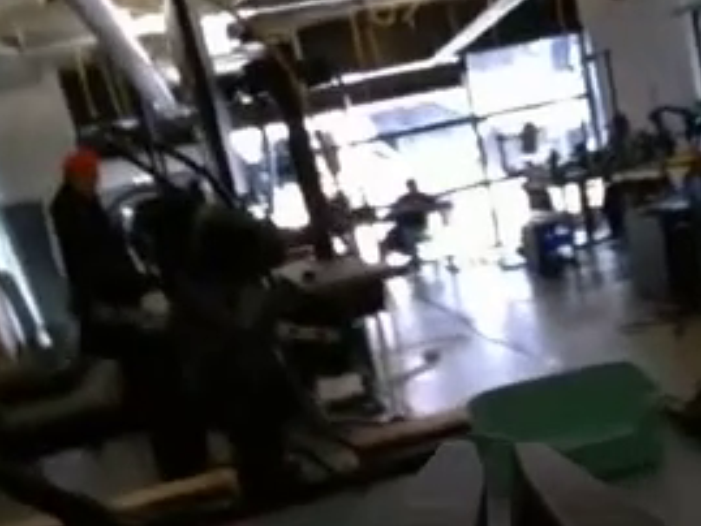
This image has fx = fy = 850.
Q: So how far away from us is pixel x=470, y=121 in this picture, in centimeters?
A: 516.4 centimeters
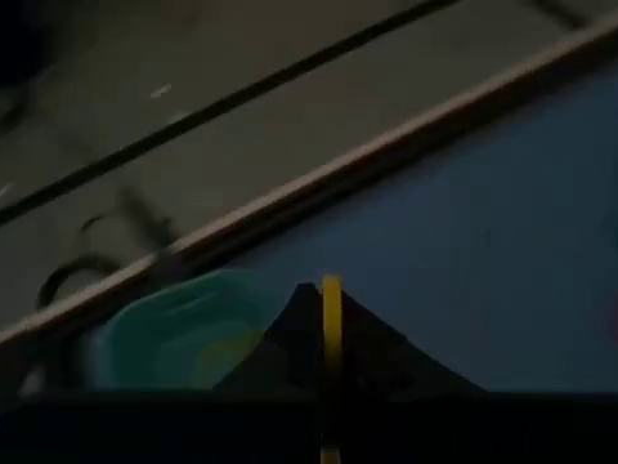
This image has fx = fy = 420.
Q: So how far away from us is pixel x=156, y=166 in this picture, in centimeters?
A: 153.8 centimeters
